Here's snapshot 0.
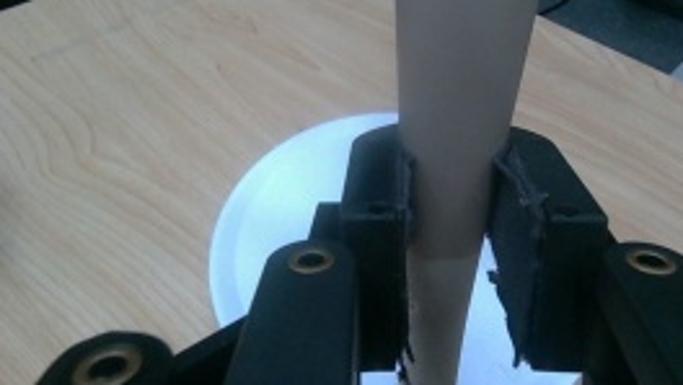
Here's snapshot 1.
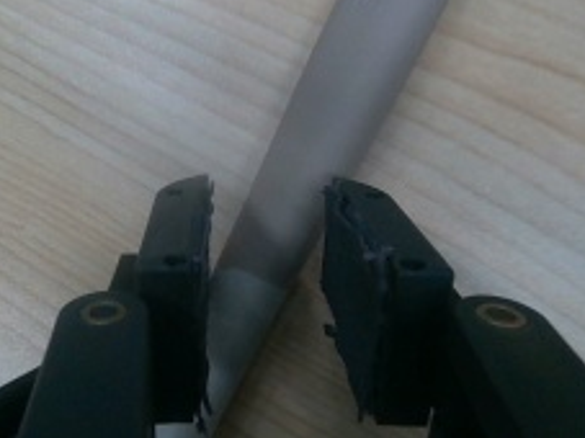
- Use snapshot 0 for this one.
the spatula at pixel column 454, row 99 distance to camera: 79 mm.
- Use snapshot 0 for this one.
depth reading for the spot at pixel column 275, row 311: 64 mm.
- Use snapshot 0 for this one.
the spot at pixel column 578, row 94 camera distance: 404 mm.
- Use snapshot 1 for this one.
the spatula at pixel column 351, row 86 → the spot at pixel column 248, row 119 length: 25 mm.
